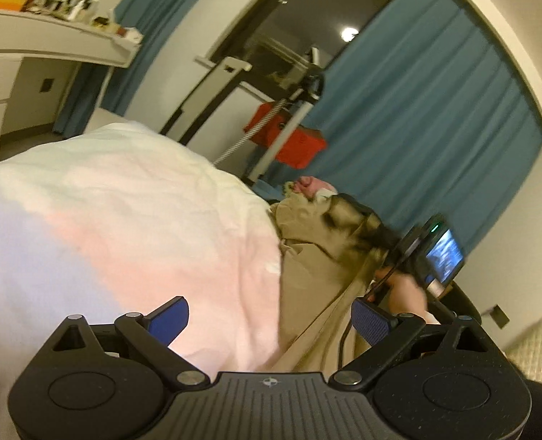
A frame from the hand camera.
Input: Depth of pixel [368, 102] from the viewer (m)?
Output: 1.409 metres
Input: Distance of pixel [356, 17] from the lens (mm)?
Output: 1344 millimetres
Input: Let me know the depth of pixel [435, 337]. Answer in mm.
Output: 76 millimetres
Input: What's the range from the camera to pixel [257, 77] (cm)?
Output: 143.4 centimetres
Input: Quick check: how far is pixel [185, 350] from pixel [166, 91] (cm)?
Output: 161.7 centimetres
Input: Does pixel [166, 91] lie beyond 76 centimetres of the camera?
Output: Yes
